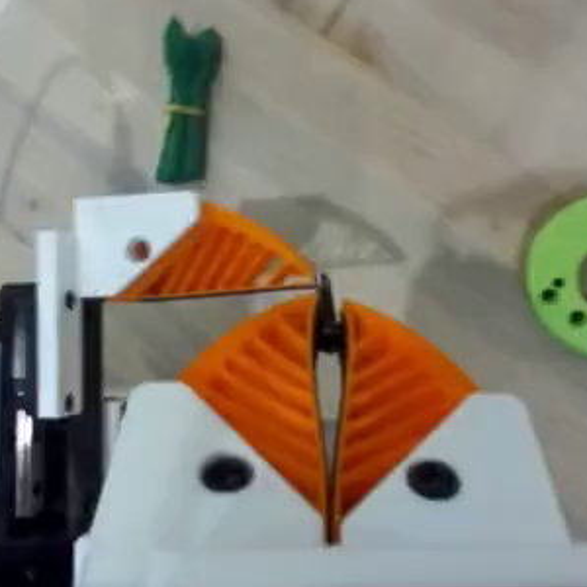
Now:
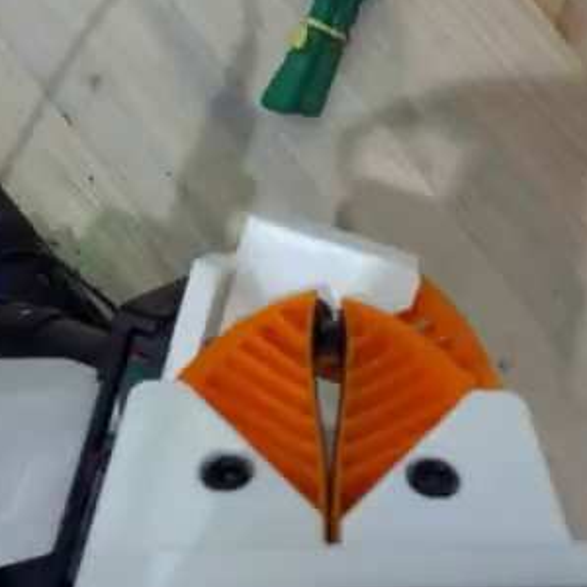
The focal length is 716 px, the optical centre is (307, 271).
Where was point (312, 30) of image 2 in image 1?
[174, 113]
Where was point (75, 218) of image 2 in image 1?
hidden
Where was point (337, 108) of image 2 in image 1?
[214, 167]
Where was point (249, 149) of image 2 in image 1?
hidden
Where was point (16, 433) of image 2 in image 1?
out of view
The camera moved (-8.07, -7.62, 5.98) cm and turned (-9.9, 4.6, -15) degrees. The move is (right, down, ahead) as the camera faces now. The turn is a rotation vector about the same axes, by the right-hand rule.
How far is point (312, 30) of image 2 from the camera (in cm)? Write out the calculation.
Match in image 1: (174, 113)
Lens distortion: small
Corrected for the turn = (174, 113) rotated by (9.9, -4.6, 15) degrees = (170, -66)
Parallax in x = 170 - 312 = -142 px
Pixels from centre = 170 - 307 = -137 px
Depth = (focal length × move right - pixels from centre × move ahead) / parallax = (716 × (-8.07) - (-137) × 5.98) / (-142) = (-5778.12 - (-819.26)) / (-142) = -4958.86 / (-142) = 34.9 cm
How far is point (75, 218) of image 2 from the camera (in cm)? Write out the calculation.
Match in image 1: hidden, so can't triangulate
Depth ≈ 41.9 cm
